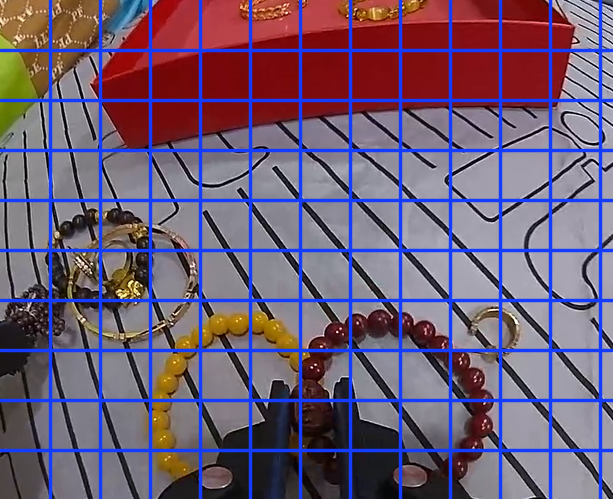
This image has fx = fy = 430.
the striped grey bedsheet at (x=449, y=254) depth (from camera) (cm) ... 15.3
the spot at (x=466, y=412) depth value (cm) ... 12.0
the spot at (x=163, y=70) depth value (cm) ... 18.4
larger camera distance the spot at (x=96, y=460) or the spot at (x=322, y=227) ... spot at (x=322, y=227)
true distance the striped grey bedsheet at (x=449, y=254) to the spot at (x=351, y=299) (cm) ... 4.0
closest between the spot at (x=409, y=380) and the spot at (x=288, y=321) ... spot at (x=409, y=380)
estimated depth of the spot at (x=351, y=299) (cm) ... 15.0
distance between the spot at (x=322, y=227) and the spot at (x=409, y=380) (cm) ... 7.0
